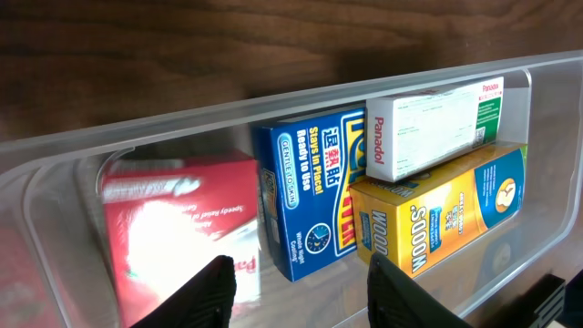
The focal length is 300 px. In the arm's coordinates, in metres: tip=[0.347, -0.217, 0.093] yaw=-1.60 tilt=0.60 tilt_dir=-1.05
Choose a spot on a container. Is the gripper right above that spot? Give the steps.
Container: at (57, 294)
Where the gripper would land: (233, 217)
Error right in the picture ~ -0.079 m
Error up in the picture ~ -0.043 m
Picture right, in the arm's axes = (cos(yaw), sin(yaw)) = (cos(-1.60), sin(-1.60)) = (-0.029, -1.000)
Picture up, in the arm's axes = (-sin(yaw), cos(yaw)) = (1.000, -0.029)
Move = error right * picture right + error up * picture up = -0.079 * (-0.029, -1.000) + (-0.043) * (1.000, -0.029) = (-0.041, 0.080) m
Target = tip + move = (0.347, -0.217) + (-0.041, 0.080) = (0.306, -0.137) m
Distance to move = sqrt((-0.041)**2 + 0.080**2) = 0.090 m
Lined up (within 0.02 m)? 0.090 >= 0.02, so no
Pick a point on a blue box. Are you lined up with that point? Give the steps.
Blue box: at (311, 145)
Where the gripper would land: (233, 217)
Error right in the picture ~ 0.050 m
Error up in the picture ~ 0.032 m
Picture right, in the arm's axes = (cos(yaw), sin(yaw)) = (cos(-1.60), sin(-1.60)) = (-0.029, -1.000)
Picture up, in the arm's axes = (-sin(yaw), cos(yaw)) = (1.000, -0.029)
Move = error right * picture right + error up * picture up = 0.050 * (-0.029, -1.000) + 0.032 * (1.000, -0.029) = (0.031, -0.051) m
Target = tip + move = (0.347, -0.217) + (0.031, -0.051) = (0.378, -0.268) m
Distance to move = sqrt(0.031**2 + (-0.051)**2) = 0.060 m
Lined up (within 0.02 m)? 0.060 >= 0.02, so no
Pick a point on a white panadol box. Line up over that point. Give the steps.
White panadol box: at (434, 123)
Where the gripper would land: (233, 217)
Error right in the picture ~ 0.126 m
Error up in the picture ~ 0.046 m
Picture right, in the arm's axes = (cos(yaw), sin(yaw)) = (cos(-1.60), sin(-1.60)) = (-0.029, -1.000)
Picture up, in the arm's axes = (-sin(yaw), cos(yaw)) = (1.000, -0.029)
Move = error right * picture right + error up * picture up = 0.126 * (-0.029, -1.000) + 0.046 * (1.000, -0.029) = (0.042, -0.127) m
Target = tip + move = (0.347, -0.217) + (0.042, -0.127) = (0.389, -0.344) m
Distance to move = sqrt(0.042**2 + (-0.127)**2) = 0.134 m
Lined up before the move (within 0.02 m)? 0.134 >= 0.02, so no
